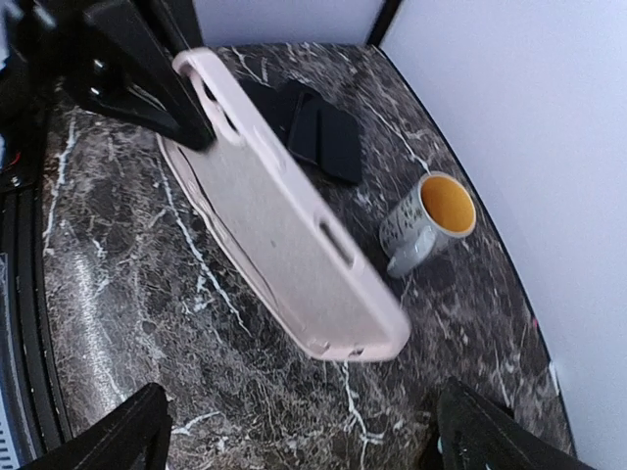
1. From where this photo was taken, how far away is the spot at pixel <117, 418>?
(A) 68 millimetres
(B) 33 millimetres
(A) 68 millimetres
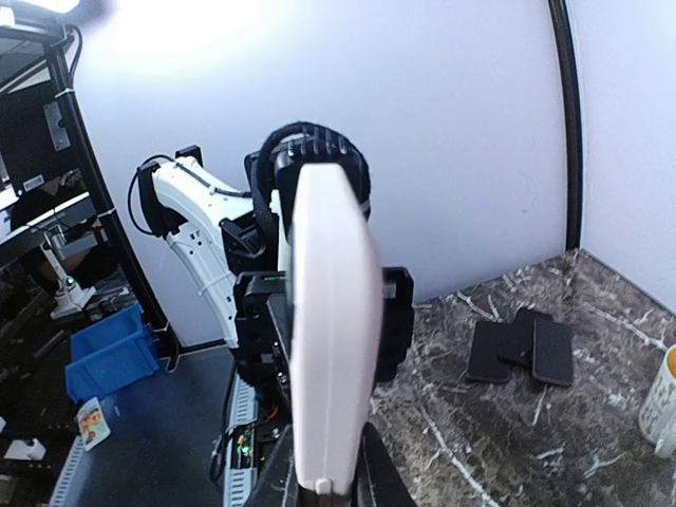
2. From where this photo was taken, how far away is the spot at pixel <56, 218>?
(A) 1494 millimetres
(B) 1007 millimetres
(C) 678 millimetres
(C) 678 millimetres
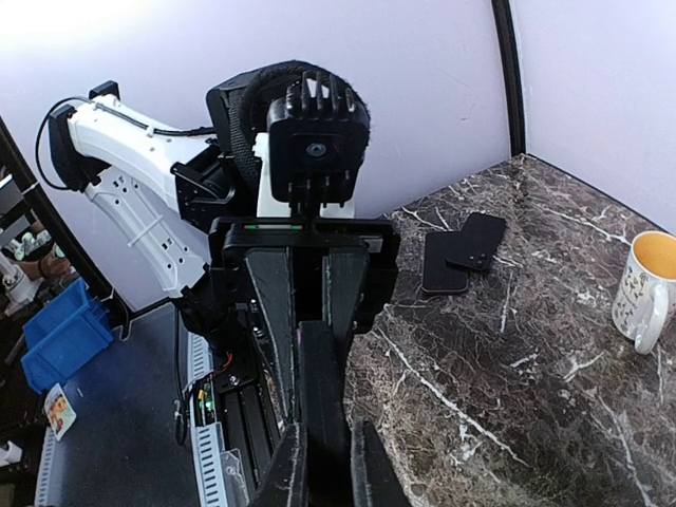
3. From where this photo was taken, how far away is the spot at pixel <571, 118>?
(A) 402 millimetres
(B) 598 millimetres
(B) 598 millimetres
